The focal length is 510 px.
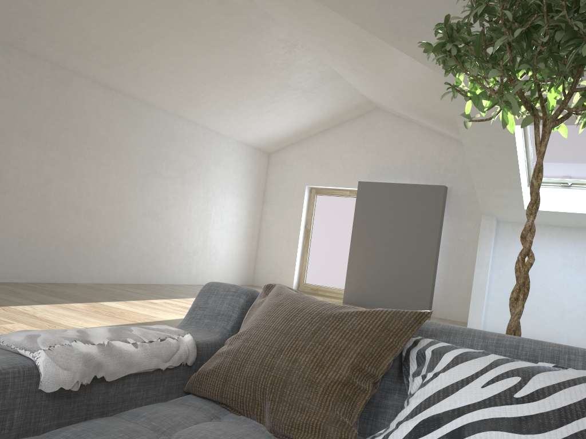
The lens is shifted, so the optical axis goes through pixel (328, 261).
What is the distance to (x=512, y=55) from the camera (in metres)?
1.57

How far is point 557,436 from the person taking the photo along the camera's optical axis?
89 centimetres

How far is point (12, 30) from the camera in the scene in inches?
223

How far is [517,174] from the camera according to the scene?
20.8 ft

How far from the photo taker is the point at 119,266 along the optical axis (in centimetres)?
760

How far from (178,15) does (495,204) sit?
477 centimetres

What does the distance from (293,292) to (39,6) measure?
569 cm

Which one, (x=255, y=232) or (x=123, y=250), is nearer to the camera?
(x=123, y=250)

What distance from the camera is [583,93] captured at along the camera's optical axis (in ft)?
5.00

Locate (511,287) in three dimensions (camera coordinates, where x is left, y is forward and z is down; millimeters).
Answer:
(-2688, 7455, 385)

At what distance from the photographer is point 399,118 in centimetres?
930

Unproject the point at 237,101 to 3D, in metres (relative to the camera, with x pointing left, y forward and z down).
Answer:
(1.47, 8.20, -2.59)

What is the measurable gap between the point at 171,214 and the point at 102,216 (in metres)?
1.32

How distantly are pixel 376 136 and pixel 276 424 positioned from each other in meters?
8.83

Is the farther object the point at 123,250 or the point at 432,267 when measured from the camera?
the point at 432,267

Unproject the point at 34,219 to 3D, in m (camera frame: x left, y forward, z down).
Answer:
(3.69, 6.37, -0.53)

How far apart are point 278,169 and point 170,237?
2.99 m

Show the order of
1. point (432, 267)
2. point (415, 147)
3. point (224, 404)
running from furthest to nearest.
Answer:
point (415, 147)
point (432, 267)
point (224, 404)

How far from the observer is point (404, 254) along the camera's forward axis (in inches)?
346

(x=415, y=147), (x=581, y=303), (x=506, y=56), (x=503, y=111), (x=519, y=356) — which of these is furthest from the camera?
(x=415, y=147)

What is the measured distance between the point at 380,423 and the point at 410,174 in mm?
8265

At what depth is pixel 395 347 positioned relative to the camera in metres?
1.20

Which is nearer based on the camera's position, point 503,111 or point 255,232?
point 503,111
